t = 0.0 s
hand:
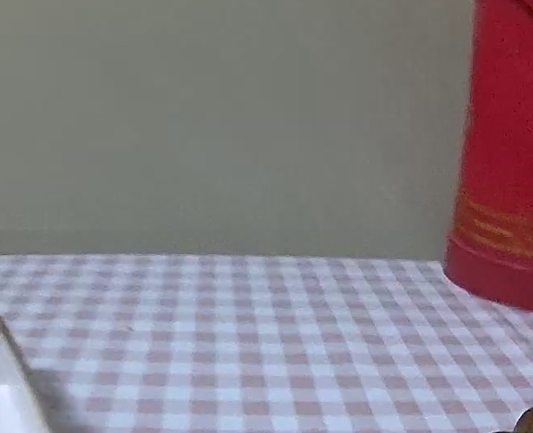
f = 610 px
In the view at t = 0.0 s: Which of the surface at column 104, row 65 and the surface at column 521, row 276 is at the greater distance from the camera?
The surface at column 104, row 65.

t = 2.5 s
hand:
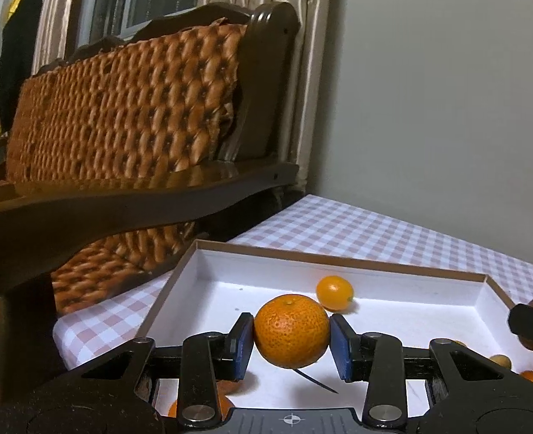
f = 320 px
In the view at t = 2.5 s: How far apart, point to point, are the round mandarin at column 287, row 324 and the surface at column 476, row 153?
Approx. 21.9 inches.

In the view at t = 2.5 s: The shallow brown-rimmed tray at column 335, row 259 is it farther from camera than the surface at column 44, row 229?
Yep.

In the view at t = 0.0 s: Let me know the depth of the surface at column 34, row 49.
Approx. 21.8 inches.

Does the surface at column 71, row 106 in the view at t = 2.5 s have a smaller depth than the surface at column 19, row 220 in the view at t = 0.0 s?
Nope.

